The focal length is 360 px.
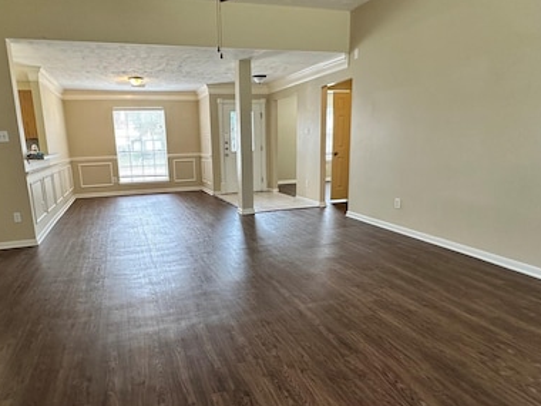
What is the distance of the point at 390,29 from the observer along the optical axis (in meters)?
4.84

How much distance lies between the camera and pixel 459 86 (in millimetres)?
4040

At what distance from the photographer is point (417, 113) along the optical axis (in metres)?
4.54

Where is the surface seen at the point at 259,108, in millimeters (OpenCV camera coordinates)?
(-323, -2156, 8484)

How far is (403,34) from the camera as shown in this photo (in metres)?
4.66

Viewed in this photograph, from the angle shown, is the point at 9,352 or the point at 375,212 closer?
the point at 9,352

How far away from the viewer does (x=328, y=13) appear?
538 centimetres

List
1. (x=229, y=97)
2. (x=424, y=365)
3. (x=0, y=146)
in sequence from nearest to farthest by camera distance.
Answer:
(x=424, y=365)
(x=0, y=146)
(x=229, y=97)

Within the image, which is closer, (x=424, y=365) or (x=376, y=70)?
(x=424, y=365)

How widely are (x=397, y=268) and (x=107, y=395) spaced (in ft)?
9.31

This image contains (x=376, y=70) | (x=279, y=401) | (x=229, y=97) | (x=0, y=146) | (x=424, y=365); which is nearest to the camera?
(x=279, y=401)

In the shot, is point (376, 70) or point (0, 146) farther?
point (376, 70)

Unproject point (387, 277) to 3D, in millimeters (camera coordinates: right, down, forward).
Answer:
(1046, 692, 3416)

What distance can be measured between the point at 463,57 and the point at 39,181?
18.1 feet

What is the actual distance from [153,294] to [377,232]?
10.5ft

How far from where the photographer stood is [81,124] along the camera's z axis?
821 cm

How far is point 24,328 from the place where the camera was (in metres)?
2.33

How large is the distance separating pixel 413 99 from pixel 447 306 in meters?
2.70

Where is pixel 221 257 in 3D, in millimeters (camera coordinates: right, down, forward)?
(-573, 609, 3922)

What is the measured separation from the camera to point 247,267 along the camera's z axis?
3620 millimetres

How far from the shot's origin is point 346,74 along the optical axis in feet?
19.0

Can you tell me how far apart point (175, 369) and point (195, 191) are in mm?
7322

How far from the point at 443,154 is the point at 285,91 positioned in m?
4.34
